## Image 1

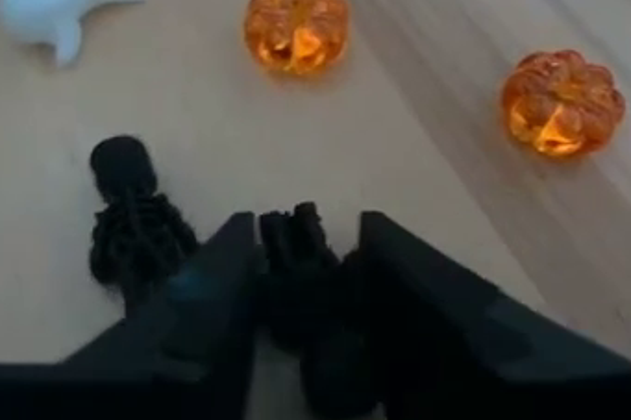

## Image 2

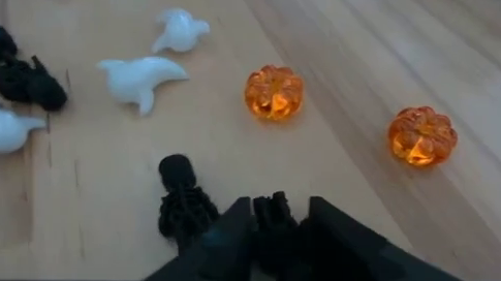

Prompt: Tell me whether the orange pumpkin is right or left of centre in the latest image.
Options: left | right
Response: right

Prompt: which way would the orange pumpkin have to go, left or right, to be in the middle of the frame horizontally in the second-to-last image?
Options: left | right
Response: left

